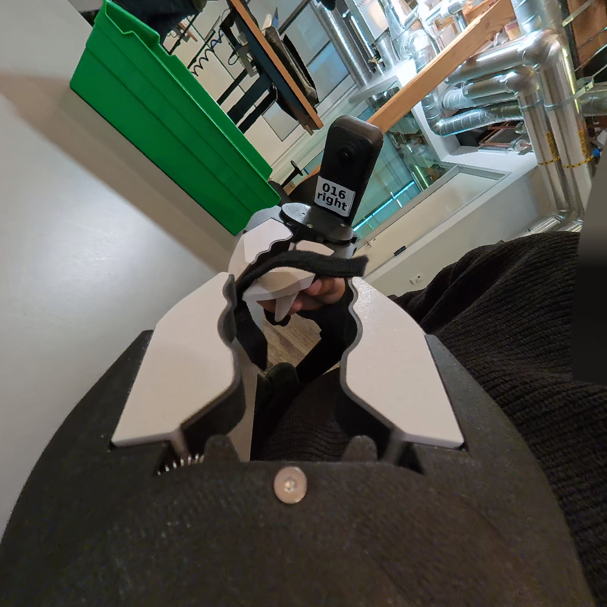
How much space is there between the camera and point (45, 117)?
24.9cm

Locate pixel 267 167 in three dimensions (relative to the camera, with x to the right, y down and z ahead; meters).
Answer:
(-0.078, -0.288, 0.575)

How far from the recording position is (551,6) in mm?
1895

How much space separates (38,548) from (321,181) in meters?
0.272

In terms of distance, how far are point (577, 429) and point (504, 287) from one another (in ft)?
0.453

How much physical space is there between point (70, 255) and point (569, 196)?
358.2 cm

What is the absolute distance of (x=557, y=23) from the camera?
6.383ft

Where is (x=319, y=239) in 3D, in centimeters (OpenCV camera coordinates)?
(1.3, -5.6, 23.9)

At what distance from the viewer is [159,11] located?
6.192 feet

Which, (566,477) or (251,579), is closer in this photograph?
(251,579)

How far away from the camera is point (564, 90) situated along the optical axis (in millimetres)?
1973

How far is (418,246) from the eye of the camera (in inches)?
121.69

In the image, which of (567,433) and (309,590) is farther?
(567,433)

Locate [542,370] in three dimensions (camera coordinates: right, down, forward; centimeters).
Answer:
(17.0, 4.7, 20.5)

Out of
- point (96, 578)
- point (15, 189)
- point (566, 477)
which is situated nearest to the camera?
point (96, 578)

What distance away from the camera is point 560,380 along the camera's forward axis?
7.48 inches

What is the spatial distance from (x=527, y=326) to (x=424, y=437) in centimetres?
23.1

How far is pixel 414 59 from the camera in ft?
10.914

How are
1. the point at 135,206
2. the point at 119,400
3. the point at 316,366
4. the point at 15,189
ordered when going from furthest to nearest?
the point at 316,366 → the point at 135,206 → the point at 15,189 → the point at 119,400

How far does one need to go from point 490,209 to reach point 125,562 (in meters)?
3.585

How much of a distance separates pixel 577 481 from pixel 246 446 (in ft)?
0.659

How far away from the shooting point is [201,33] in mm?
3991

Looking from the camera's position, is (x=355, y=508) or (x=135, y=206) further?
(x=135, y=206)
